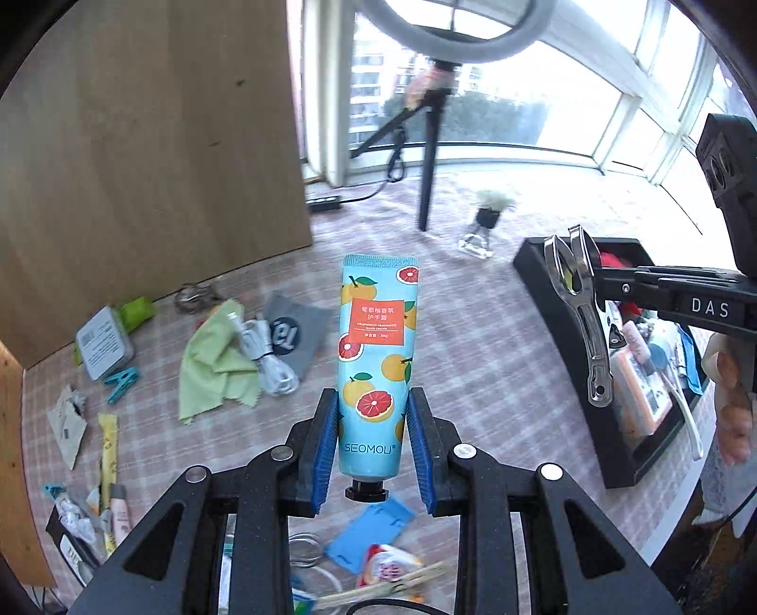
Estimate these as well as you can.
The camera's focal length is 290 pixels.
**Question:** Scanning the photo from its left edge to its right, does the centre come before or after the green cloth seen at (213, 364)?
A) after
B) before
**Answer:** A

**Question:** Is the wooden board seen at (156, 142) neither left of the centre nor in the exact middle of the photo?
A) no
B) yes
**Answer:** A

